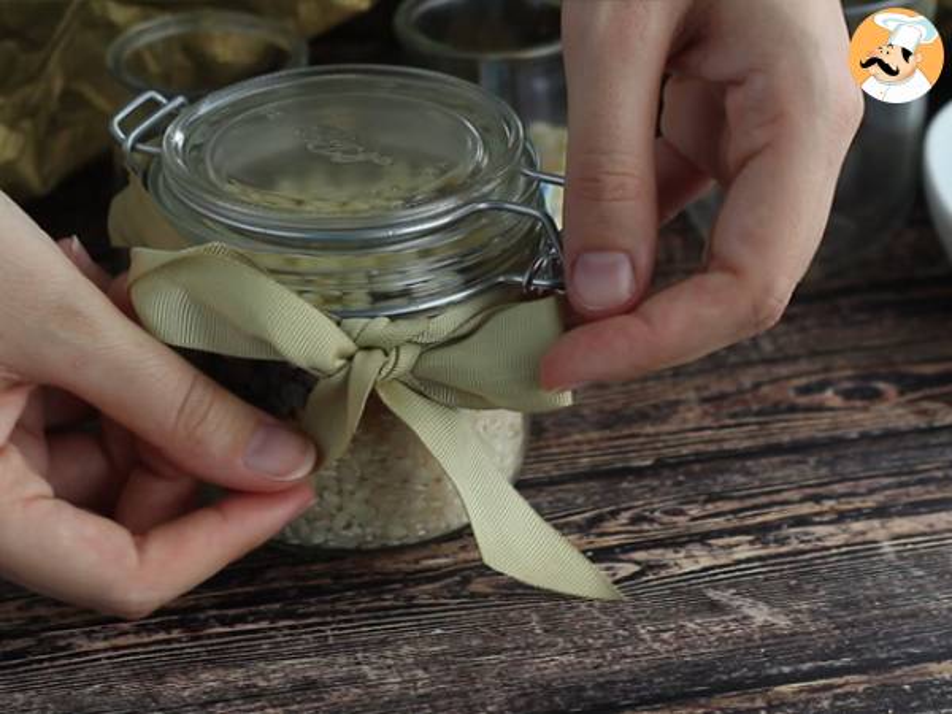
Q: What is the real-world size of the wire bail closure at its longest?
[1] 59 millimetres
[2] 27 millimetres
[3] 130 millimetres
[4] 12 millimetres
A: 3
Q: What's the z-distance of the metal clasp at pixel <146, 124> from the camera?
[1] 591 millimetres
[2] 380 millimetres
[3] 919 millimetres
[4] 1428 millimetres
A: 1
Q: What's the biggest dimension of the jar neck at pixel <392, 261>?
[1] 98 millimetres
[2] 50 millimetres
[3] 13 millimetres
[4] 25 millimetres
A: 1
